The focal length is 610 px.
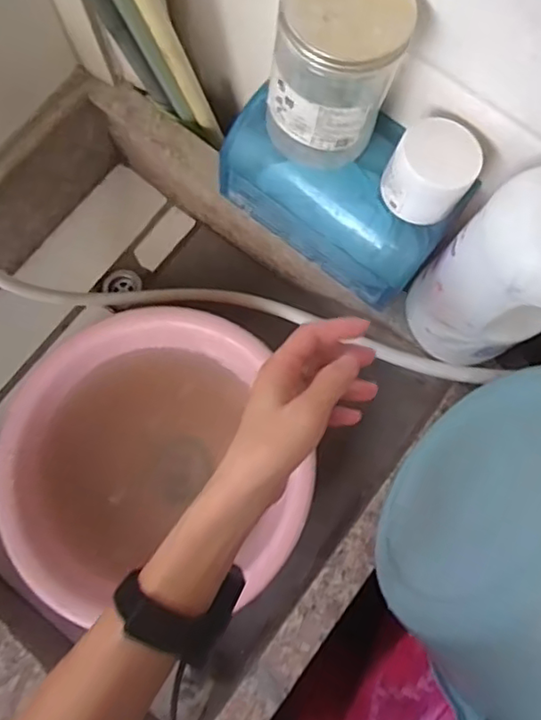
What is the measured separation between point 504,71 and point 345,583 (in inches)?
18.64

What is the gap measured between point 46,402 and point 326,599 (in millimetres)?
369

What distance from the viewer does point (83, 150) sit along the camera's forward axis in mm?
808

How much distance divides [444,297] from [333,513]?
354mm

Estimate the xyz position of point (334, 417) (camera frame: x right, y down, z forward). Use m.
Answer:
(0.045, 0.041, 0.437)

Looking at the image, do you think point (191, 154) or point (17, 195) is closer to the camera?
point (191, 154)

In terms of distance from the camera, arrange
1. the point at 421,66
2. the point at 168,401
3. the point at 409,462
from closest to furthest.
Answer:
the point at 421,66, the point at 409,462, the point at 168,401

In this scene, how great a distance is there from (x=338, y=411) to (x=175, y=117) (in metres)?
0.429

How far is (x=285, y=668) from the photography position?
592 millimetres

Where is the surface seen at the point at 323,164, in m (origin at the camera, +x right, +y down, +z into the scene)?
(0.048, -0.177, 0.544)

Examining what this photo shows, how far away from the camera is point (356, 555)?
0.612 meters

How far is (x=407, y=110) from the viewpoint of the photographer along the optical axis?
0.547m

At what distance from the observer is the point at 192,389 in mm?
741

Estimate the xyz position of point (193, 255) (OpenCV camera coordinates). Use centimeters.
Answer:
(-10.7, -14.6, 85.2)

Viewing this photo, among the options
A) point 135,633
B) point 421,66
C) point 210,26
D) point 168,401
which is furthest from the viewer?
point 168,401

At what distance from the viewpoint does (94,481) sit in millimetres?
719

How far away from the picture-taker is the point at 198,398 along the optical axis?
74.3 centimetres

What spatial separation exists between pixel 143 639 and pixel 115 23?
1.744ft

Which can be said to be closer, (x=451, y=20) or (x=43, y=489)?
(x=451, y=20)

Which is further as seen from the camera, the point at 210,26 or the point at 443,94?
the point at 210,26

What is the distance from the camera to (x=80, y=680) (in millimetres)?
366

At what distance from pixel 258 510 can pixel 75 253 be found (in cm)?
61.5

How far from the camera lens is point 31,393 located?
2.278ft
